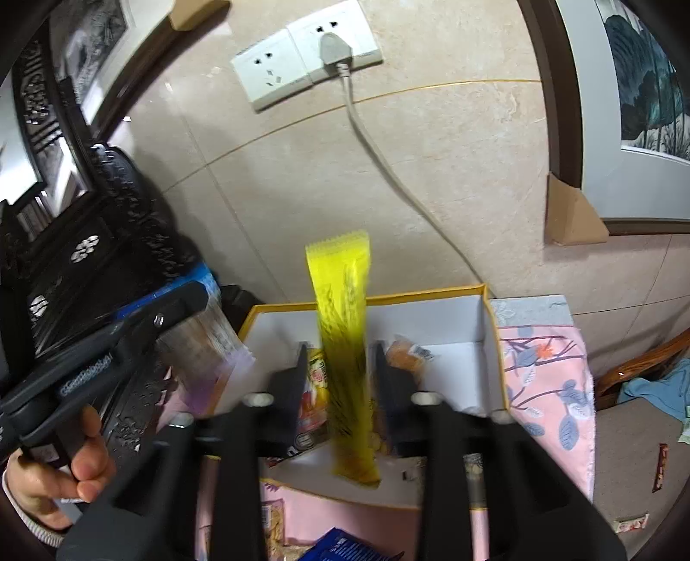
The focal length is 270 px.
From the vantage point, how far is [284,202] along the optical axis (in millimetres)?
373

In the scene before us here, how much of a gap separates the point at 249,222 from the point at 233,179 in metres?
0.081

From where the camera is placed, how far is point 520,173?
9.71 inches

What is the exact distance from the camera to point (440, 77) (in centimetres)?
20.3

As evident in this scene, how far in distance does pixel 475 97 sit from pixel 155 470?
0.355 m

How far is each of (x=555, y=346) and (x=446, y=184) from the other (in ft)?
0.896

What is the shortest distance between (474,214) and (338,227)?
19.2cm

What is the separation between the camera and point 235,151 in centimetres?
32.6

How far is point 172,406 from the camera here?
41.8 cm

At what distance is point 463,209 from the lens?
307 mm

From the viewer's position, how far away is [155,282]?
1.488 ft

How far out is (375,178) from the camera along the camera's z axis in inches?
12.28

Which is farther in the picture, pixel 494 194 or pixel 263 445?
pixel 494 194

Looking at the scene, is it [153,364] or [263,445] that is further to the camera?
[153,364]

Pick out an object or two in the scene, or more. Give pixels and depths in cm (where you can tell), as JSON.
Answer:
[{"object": "long yellow snack packet", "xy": [347, 357], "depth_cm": 10.8}, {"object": "yellow-rimmed white box", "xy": [484, 319]}]

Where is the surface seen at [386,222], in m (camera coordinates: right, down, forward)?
(0.060, -0.082, 0.355)

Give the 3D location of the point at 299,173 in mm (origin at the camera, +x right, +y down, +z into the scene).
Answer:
(-58, -146, 333)

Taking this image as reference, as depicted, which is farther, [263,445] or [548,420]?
[548,420]
